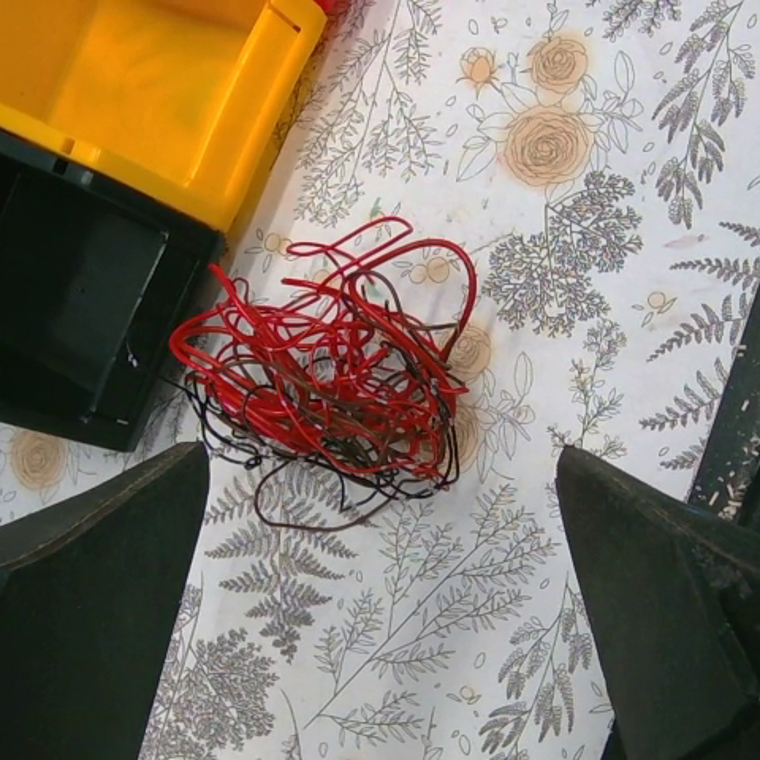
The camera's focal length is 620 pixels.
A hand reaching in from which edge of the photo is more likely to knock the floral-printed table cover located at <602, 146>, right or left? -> right
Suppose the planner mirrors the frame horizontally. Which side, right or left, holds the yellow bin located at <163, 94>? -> right
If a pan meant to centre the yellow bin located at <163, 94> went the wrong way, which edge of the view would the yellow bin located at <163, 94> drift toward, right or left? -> left
